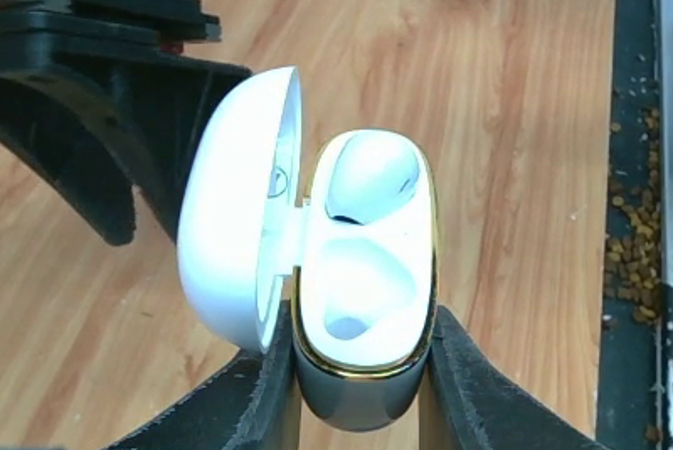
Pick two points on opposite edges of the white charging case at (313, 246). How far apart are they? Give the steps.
Physical size ~ 4.2 cm
Edge pixels: (191, 171), (433, 321)
Size in the image = sqrt((433 - 191)**2 + (321 - 171)**2) = 285 px
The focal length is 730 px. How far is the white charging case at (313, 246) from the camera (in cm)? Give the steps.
Distance = focal length * physical size / size in the image = 730 * 4.2 / 285 = 10.8 cm
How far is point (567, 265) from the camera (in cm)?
40.8
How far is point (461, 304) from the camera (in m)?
0.394
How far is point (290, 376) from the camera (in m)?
0.108
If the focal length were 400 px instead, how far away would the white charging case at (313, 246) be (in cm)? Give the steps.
Distance = focal length * physical size / size in the image = 400 * 4.2 / 285 = 5.9 cm
